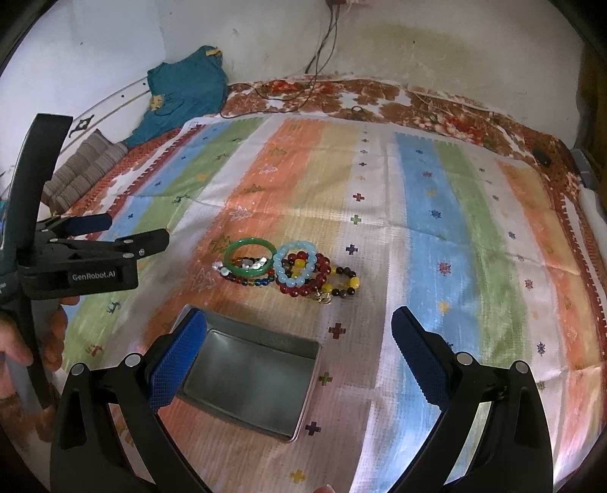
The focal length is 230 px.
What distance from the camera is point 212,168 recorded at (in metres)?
0.48

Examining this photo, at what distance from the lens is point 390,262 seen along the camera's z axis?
0.981ft

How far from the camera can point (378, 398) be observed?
18.9cm

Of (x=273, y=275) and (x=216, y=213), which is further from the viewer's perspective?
(x=216, y=213)

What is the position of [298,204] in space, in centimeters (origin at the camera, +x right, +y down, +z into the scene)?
(-0.7, -7.2, 38.3)

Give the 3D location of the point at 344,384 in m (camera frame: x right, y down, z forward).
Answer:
(0.042, 0.139, 0.207)

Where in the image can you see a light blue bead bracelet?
(294,282)

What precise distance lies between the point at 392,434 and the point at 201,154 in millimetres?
665

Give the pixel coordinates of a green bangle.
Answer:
(250,241)

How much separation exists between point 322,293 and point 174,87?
3.507ft

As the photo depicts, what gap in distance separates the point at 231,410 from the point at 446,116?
93.4 cm

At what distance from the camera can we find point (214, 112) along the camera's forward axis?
28.52 inches

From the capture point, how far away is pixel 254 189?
1.376 feet

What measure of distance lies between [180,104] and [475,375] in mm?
1020

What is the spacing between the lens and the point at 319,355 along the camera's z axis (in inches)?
6.93

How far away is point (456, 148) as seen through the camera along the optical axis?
0.51m

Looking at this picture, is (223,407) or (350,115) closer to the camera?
(223,407)

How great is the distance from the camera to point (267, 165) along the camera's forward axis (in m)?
0.47

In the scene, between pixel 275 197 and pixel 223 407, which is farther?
pixel 275 197

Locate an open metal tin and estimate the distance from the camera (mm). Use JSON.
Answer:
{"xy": [250, 376], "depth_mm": 219}
